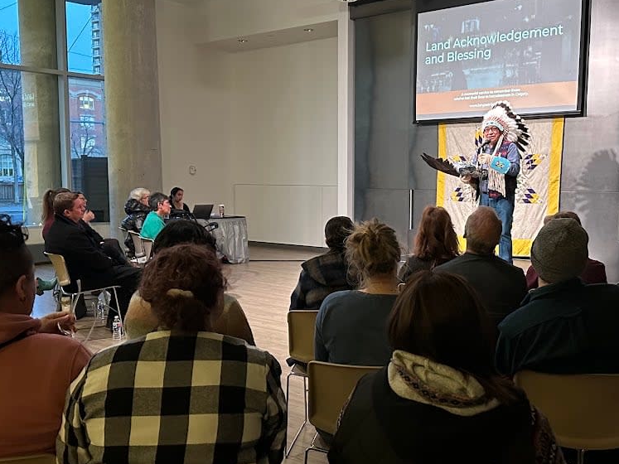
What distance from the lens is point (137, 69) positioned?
28.8ft

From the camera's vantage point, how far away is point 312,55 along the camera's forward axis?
11612mm

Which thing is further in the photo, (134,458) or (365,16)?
(365,16)

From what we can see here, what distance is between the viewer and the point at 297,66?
11.9 metres

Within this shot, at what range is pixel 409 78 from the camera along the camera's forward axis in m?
9.26

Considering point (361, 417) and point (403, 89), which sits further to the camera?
point (403, 89)

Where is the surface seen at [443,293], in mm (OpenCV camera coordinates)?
(288, 132, 1447)

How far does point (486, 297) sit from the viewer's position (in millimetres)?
2957

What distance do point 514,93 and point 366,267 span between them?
6.33 meters

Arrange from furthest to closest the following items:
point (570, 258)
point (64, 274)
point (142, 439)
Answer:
point (64, 274)
point (570, 258)
point (142, 439)

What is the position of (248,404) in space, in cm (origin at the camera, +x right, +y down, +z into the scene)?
(-13, 36, 142)

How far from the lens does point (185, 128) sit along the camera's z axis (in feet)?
40.0

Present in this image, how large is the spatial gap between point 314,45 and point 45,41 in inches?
164

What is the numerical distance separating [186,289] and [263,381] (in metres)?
0.27

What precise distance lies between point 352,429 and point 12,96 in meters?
9.99

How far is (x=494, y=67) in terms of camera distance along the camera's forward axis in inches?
332

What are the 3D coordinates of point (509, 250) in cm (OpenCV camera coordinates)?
(214, 20, 720)

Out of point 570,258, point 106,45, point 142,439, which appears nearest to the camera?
point 142,439

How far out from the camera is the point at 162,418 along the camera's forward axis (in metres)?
1.37

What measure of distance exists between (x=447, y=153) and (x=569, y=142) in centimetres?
161

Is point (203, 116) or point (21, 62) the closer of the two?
point (21, 62)

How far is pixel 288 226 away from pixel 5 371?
10.5 metres

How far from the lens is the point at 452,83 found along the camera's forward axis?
8826mm
